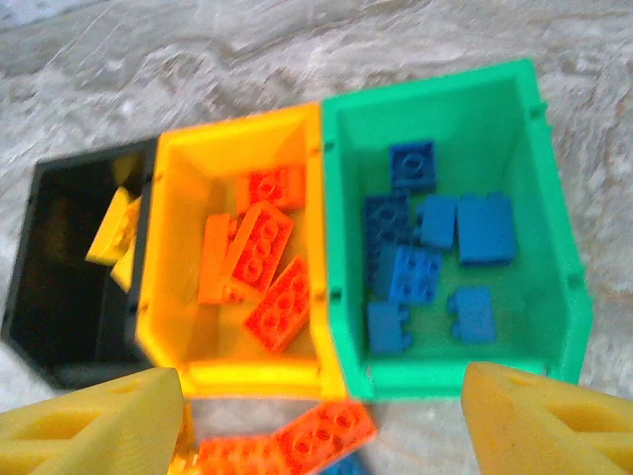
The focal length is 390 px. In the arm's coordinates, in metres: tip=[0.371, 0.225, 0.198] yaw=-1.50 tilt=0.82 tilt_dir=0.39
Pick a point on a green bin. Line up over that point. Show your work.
Green bin: at (549, 247)
Spot straight below the gripper: (398, 373)
Offset right in the picture ≈ 0.081 m
Offset up in the picture ≈ 0.056 m
Picture right, in the arm's axes = (cos(yaw), sin(yaw)) = (cos(-1.50), sin(-1.50)) = (0.071, -0.997)
Picture up, in the arm's axes = (-sin(yaw), cos(yaw)) = (0.997, 0.071)
Move = offset right * picture right + offset up * picture up = 0.081 * (0.071, -0.997) + 0.056 * (0.997, 0.071) = (0.062, -0.077) m
Target = tip + move = (0.371, 0.225) + (0.062, -0.077) = (0.433, 0.148) m
Length of the move = sqrt(0.062^2 + (-0.077)^2) = 0.099 m
Lined up already (within 0.02 m)? 0.099 >= 0.02, so no
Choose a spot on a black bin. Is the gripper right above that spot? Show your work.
Black bin: at (39, 327)
Spot straight below the gripper: (398, 373)
Offset right in the picture ≈ -0.264 m
Offset up in the picture ≈ 0.035 m
Picture right, in the arm's axes = (cos(yaw), sin(yaw)) = (cos(-1.50), sin(-1.50)) = (0.071, -0.997)
Picture up, in the arm's axes = (-sin(yaw), cos(yaw)) = (0.997, 0.071)
Move = offset right * picture right + offset up * picture up = -0.264 * (0.071, -0.997) + 0.035 * (0.997, 0.071) = (0.016, 0.266) m
Target = tip + move = (0.371, 0.225) + (0.016, 0.266) = (0.387, 0.491) m
Length of the move = sqrt(0.016^2 + 0.266^2) = 0.266 m
Lined up (within 0.02 m)? 0.266 >= 0.02, so no
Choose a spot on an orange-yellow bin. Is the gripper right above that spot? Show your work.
Orange-yellow bin: at (184, 163)
Spot straight below the gripper: (398, 373)
Offset right in the picture ≈ -0.140 m
Offset up in the picture ≈ 0.146 m
Picture right, in the arm's axes = (cos(yaw), sin(yaw)) = (cos(-1.50), sin(-1.50)) = (0.071, -0.997)
Picture up, in the arm's axes = (-sin(yaw), cos(yaw)) = (0.997, 0.071)
Move = offset right * picture right + offset up * picture up = -0.140 * (0.071, -0.997) + 0.146 * (0.997, 0.071) = (0.136, 0.150) m
Target = tip + move = (0.371, 0.225) + (0.136, 0.150) = (0.507, 0.375) m
Length of the move = sqrt(0.136^2 + 0.150^2) = 0.202 m
Lined up (within 0.02 m)? 0.202 >= 0.02, so no
